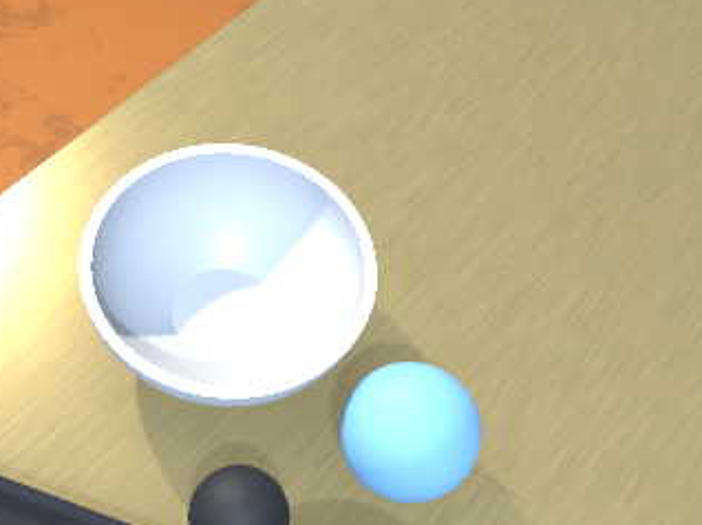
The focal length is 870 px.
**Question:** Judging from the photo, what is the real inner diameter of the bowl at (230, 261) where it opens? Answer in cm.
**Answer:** 11.3

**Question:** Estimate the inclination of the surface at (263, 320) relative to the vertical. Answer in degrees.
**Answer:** 89

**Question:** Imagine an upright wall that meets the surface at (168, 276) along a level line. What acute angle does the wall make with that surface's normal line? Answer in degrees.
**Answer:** 36

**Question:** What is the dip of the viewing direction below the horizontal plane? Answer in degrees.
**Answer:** 56

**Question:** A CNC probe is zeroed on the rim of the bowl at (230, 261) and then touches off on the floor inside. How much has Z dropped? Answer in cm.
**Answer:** 4.5

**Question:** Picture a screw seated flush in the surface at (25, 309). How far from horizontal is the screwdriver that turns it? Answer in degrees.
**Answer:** 90

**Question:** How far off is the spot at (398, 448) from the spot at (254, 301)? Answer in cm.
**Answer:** 11.2

